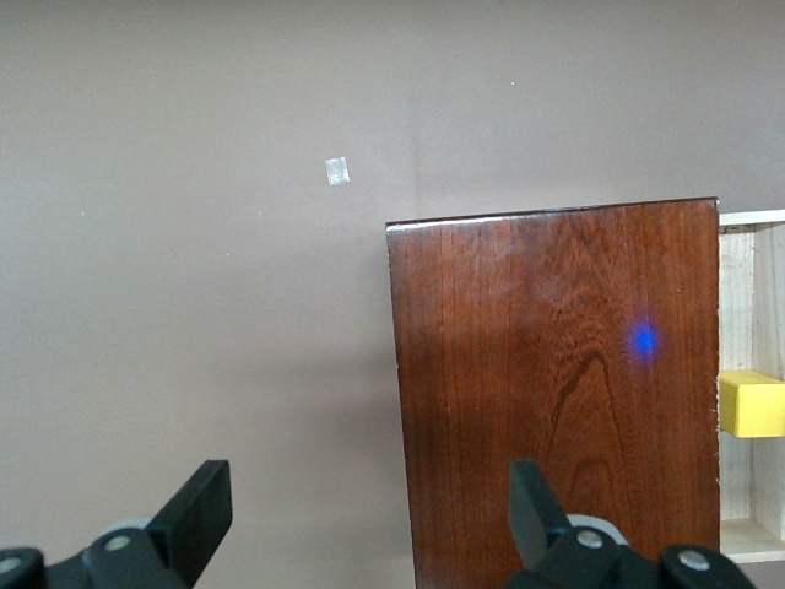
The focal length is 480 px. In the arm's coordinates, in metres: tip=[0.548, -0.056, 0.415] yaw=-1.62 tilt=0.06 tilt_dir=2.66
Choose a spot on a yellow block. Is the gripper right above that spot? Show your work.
Yellow block: pixel (751, 395)
Going straight down, the gripper lands at: (396, 302)
Error right in the picture ≈ 0.320 m
Error up in the picture ≈ -0.064 m
Picture right, in the arm's axes = (cos(yaw), sin(yaw)) = (cos(-1.62), sin(-1.62)) = (-0.049, -0.999)
Picture up, in the arm's axes = (-sin(yaw), cos(yaw)) = (0.999, -0.049)
Move = error right × picture right + error up × picture up = 0.320 × (-0.049, -0.999) + (-0.064) × (0.999, -0.049) = (-0.080, -0.317) m
New position = tip + move = (0.548, -0.056) + (-0.080, -0.317) = (0.468, -0.373) m
Length of the move = √((-0.080)² + (-0.317)²) = 0.327 m
Lined up (within 0.02 m)? 0.327 ≥ 0.02, so no
